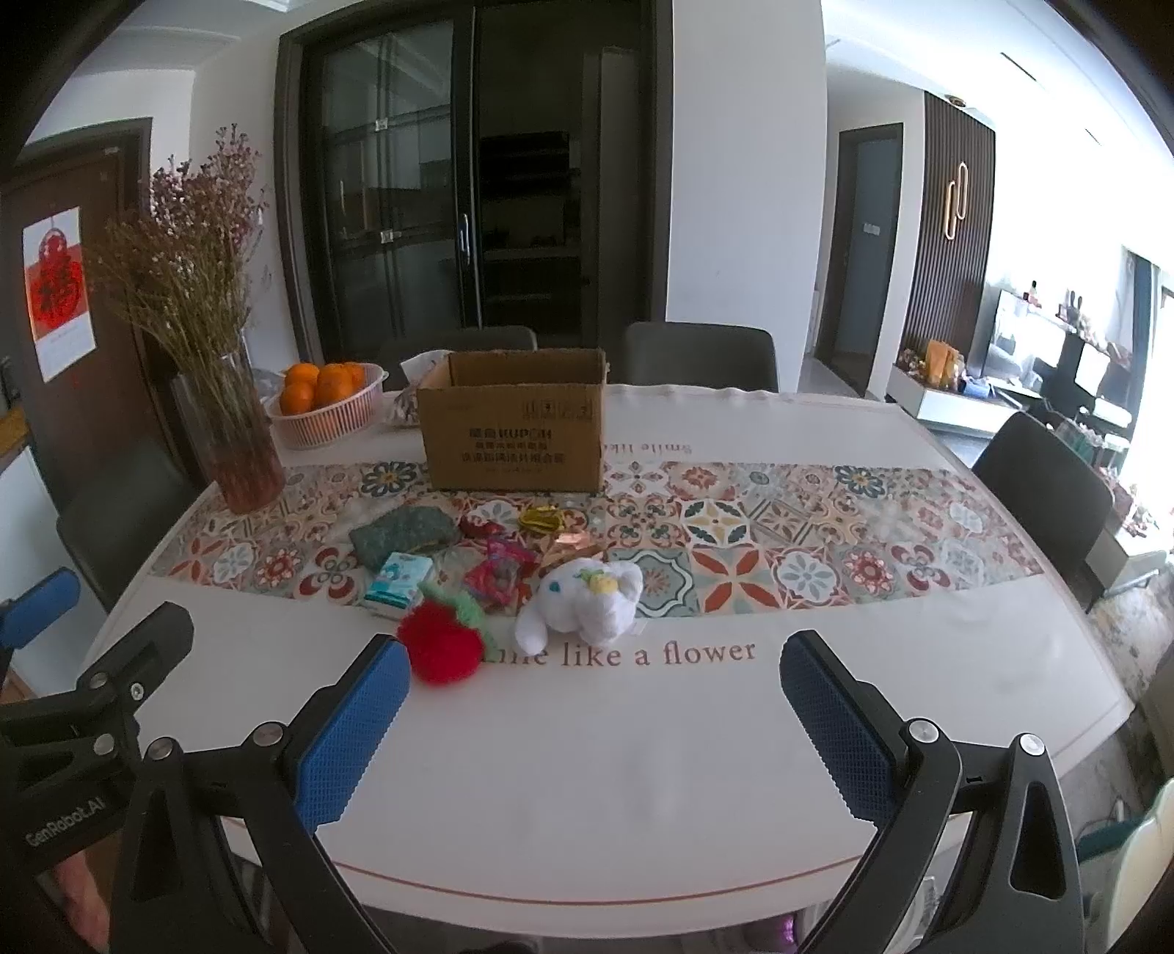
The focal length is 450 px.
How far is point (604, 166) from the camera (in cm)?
142.0
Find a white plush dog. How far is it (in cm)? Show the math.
Position in the image: (584, 606)
Edge pixels: (519, 612), (641, 597)
Size in the image = √((641 - 519)² + (612 - 597)²) = 123 px
Physical size ≈ 10.9 cm
Distance = focal length · physical size / size in the image = 450 · 10.9 / 123 = 39.9 cm
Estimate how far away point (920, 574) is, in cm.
46.5
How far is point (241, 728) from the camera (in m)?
0.295
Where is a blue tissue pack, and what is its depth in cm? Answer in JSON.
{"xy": [398, 580], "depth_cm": 42.9}
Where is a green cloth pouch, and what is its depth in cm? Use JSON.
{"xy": [402, 540], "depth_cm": 47.8}
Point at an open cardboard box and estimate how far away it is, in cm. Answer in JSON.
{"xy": [518, 430], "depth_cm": 53.8}
